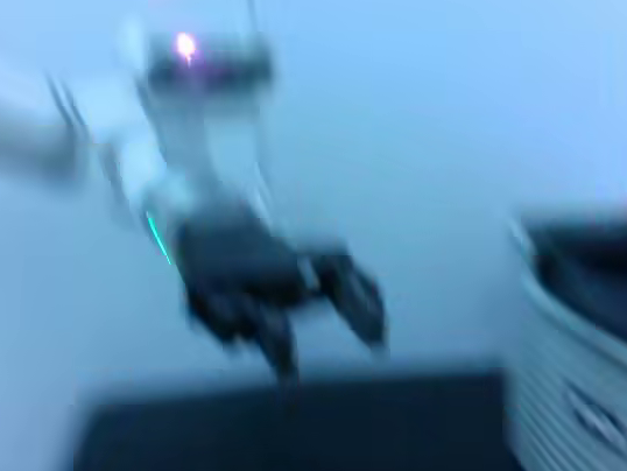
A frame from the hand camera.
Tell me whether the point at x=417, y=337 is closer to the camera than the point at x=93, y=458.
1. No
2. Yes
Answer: 1
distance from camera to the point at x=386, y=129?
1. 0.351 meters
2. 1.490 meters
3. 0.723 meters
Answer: 3
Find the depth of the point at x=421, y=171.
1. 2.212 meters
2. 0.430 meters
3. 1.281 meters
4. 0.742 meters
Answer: 4
